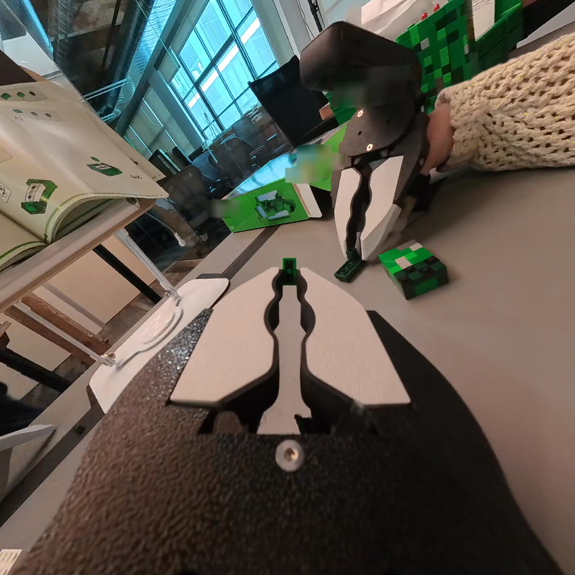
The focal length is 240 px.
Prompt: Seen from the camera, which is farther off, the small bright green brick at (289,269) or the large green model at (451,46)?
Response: The large green model.

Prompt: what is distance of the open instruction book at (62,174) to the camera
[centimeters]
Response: 25.6 cm.

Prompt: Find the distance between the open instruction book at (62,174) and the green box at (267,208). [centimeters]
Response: 27.8 cm.

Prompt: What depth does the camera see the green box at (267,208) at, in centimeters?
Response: 44.5 cm.

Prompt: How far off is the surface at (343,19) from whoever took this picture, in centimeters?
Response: 307.7 cm.

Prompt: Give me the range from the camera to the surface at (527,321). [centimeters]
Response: 13.5 cm.

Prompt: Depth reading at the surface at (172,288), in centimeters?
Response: 42.2 cm.

